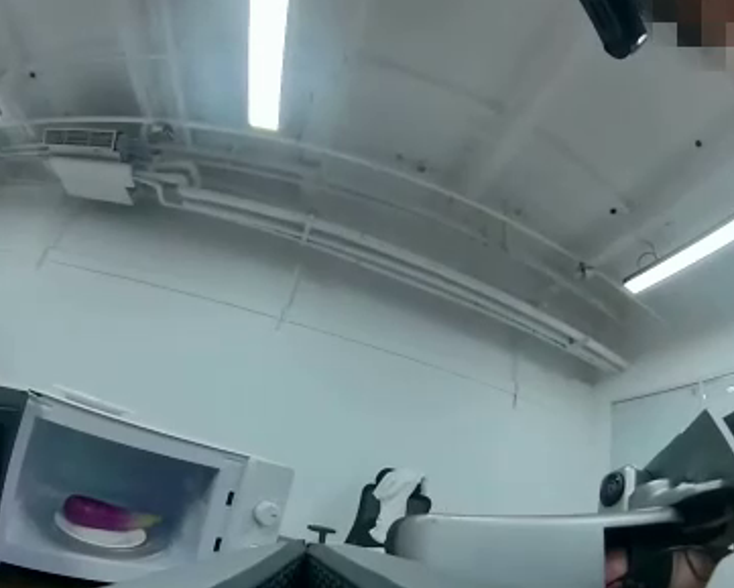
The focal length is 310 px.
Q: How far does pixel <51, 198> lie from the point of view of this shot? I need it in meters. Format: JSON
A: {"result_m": 2.51}
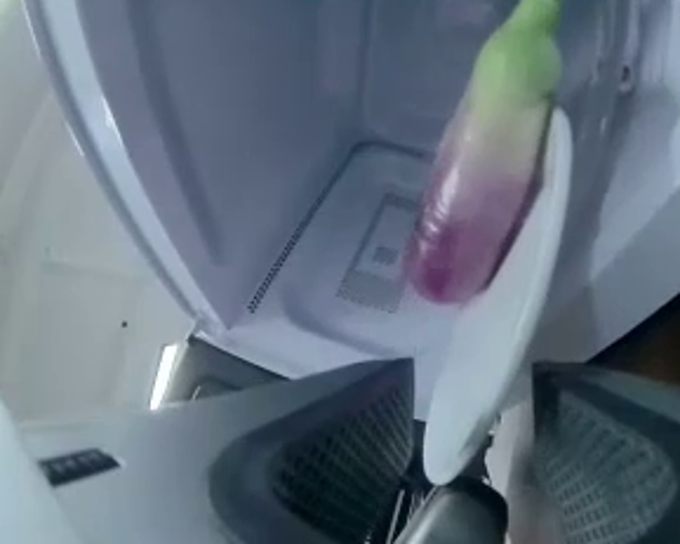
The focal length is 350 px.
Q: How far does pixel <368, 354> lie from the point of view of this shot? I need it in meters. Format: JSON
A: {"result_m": 0.26}
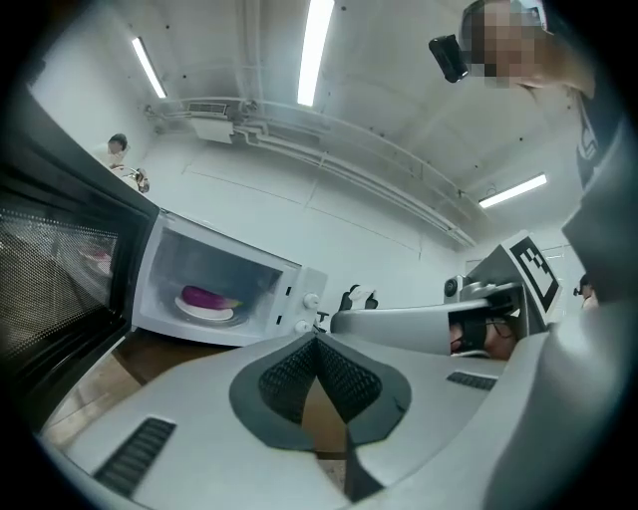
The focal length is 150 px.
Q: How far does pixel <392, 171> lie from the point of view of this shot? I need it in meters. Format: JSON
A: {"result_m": 2.48}
